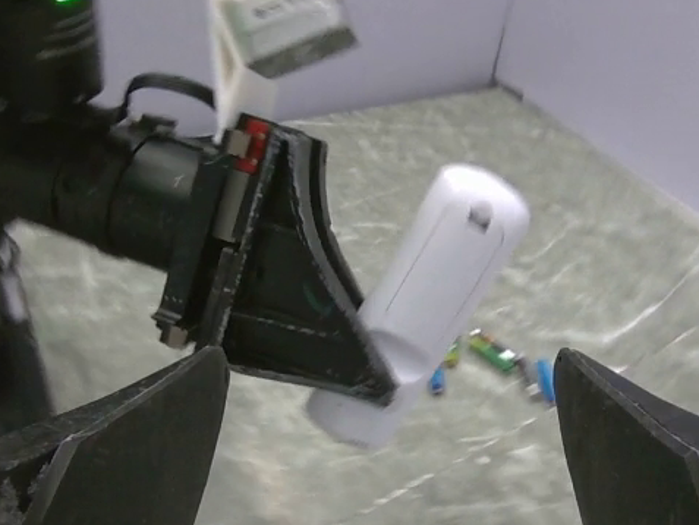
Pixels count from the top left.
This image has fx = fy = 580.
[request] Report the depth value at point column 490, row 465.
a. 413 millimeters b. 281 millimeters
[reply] a
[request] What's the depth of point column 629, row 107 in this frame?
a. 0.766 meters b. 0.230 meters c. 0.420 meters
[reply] a
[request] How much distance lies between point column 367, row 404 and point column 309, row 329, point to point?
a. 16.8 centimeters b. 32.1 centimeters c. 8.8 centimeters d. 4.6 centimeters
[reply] d
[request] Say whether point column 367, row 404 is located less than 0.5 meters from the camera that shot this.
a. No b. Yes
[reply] b
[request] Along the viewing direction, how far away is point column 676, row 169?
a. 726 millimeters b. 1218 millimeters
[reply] a
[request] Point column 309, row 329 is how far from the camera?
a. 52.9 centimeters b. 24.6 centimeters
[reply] b
